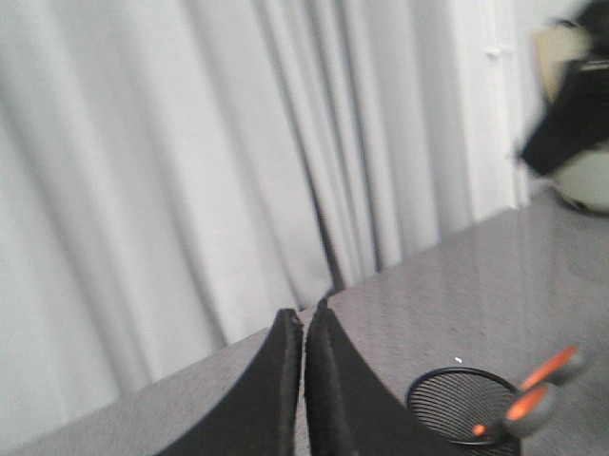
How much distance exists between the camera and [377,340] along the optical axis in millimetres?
633

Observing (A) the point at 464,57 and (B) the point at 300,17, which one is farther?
(A) the point at 464,57

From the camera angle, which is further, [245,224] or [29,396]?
[245,224]

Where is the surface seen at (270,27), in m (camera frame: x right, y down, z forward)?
(-0.047, -0.252, 0.650)

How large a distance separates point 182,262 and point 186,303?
58mm

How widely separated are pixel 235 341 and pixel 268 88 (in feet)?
1.244

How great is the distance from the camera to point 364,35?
733 mm

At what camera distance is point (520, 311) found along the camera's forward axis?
0.635 metres

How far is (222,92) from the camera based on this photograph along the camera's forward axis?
63.4 cm

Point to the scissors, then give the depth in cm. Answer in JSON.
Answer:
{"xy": [542, 389], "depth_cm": 33.0}

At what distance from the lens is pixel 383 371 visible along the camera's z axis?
56.7cm

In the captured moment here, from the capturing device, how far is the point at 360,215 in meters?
0.796

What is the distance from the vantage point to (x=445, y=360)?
56.6cm

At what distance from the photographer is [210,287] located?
0.681 m

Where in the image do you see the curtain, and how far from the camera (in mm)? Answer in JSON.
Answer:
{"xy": [190, 170], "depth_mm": 629}

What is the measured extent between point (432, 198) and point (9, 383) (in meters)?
0.713

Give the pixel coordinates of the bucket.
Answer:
(462, 403)

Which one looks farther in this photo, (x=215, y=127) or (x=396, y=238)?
(x=396, y=238)

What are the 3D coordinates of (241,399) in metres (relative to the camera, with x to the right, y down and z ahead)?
(-0.010, 0.030, 0.074)

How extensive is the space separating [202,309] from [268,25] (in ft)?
1.354
